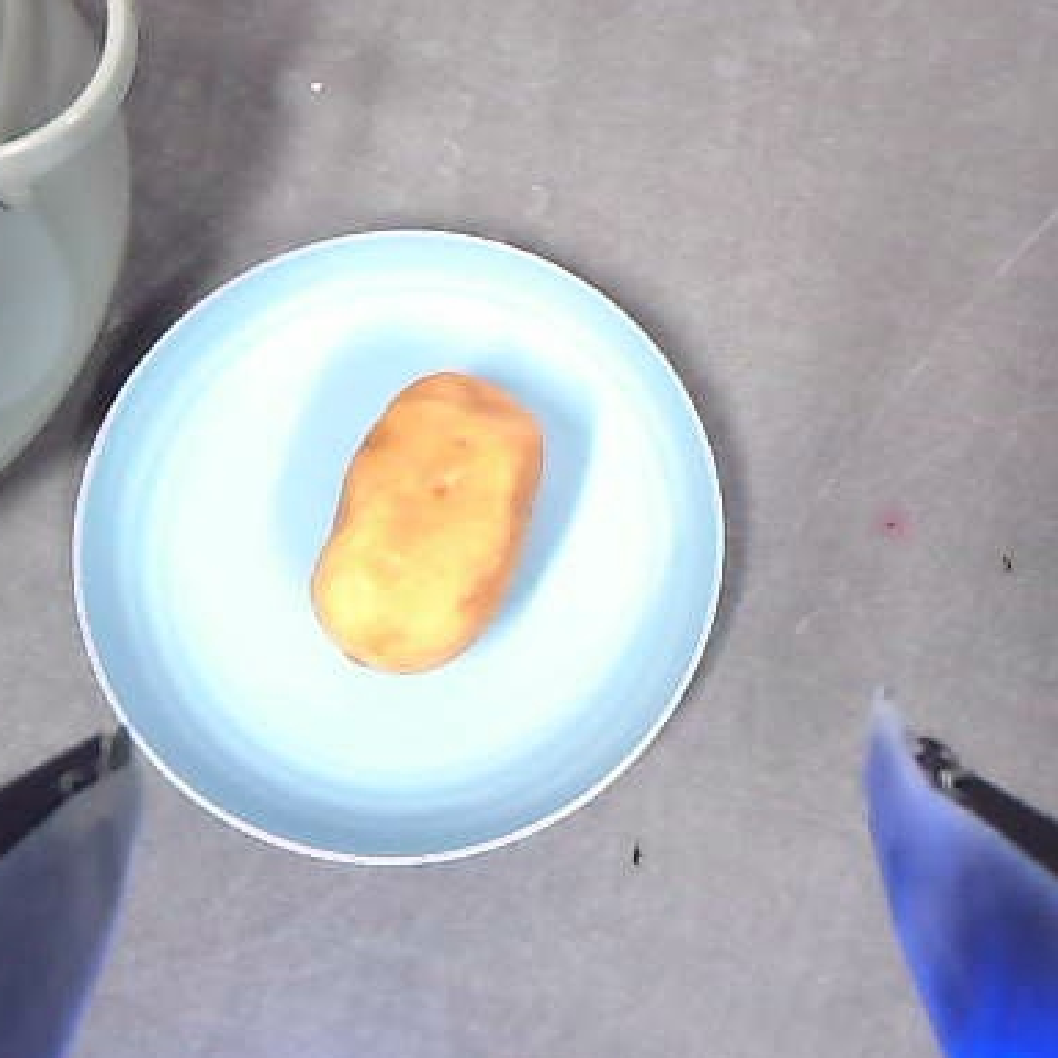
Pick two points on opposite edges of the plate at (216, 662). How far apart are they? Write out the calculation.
Real size ~ 20.0 cm
Opposite edges: (75, 548), (723, 548)
Apparent size = 723 - 75 = 648 px
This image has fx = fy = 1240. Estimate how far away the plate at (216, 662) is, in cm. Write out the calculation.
Distance from the camera = focal length * real size / apparent size = 1240 * 20.0 / 648 = 38.3 cm
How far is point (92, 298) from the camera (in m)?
0.38
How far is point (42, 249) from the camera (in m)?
0.35
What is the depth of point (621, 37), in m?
0.45
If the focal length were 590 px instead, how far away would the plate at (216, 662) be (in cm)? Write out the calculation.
Distance from the camera = focal length * real size / apparent size = 590 * 20.0 / 648 = 18.2 cm
